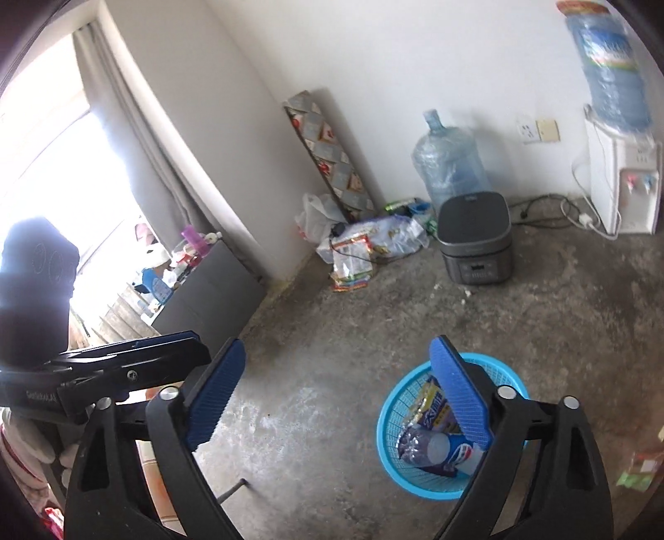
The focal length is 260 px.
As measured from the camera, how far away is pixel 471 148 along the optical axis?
822 millimetres

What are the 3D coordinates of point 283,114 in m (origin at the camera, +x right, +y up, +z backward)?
(-0.340, 0.966, -1.287)

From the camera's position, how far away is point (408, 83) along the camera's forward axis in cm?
85.1

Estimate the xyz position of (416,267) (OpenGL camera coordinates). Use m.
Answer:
(0.303, 0.030, -0.982)

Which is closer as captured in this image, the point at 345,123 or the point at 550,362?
the point at 550,362

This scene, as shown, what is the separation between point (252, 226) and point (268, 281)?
36.3 centimetres

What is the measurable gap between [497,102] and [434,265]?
74.9 cm

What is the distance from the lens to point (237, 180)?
1.144 meters

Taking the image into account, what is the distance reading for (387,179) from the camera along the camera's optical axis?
4.278ft

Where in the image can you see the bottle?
[432,451]

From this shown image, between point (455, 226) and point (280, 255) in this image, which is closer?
point (455, 226)

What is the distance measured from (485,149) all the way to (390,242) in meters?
0.619

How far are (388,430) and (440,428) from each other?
0.323 ft

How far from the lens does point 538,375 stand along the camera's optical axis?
452 millimetres

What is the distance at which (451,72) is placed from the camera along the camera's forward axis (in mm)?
716

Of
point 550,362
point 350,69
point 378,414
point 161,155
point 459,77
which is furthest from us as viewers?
point 161,155

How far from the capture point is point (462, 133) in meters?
0.819

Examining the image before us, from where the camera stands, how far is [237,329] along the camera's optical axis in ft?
4.081
